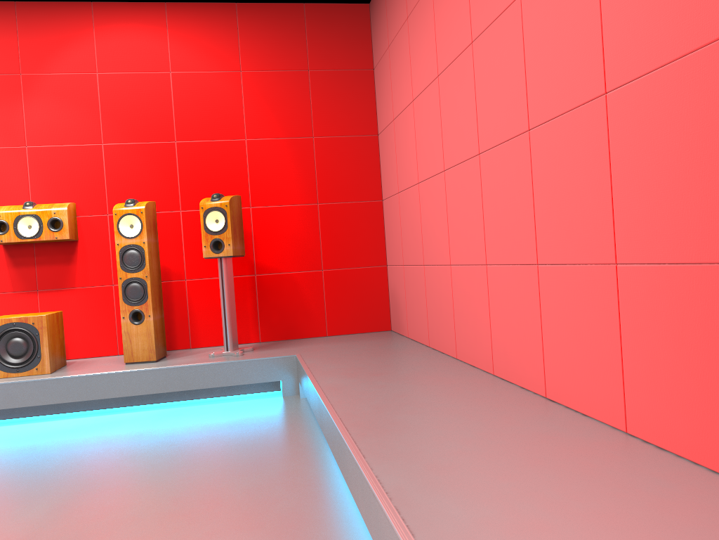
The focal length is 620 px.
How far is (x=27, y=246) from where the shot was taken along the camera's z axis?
14.2 feet

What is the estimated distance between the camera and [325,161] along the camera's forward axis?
4.69 meters

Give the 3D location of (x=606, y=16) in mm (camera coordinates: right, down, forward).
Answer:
(710, -729, 1792)

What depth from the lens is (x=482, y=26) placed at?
105 inches

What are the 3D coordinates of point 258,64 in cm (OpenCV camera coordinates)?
(-74, -152, 459)

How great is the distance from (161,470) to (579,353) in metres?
1.73

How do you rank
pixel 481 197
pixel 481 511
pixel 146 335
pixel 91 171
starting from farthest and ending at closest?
pixel 91 171 > pixel 146 335 > pixel 481 197 > pixel 481 511

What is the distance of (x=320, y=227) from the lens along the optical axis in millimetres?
4683

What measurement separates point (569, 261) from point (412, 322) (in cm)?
213

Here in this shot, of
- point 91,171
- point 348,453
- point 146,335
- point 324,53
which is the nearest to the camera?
point 348,453

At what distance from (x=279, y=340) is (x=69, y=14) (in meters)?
2.74

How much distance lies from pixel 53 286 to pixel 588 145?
12.4 feet

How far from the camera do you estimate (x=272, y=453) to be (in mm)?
2706

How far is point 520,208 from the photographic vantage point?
7.97ft

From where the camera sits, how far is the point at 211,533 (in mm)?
1935

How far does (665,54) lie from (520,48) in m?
0.84

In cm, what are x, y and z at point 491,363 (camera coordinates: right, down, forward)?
(60, 42, 284)

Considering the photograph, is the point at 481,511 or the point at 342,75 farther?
the point at 342,75

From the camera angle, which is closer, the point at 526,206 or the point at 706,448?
the point at 706,448

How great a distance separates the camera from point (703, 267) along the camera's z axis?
4.86 ft

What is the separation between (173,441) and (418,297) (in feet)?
5.63

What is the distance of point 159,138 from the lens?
4471mm

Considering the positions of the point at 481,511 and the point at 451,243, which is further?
the point at 451,243
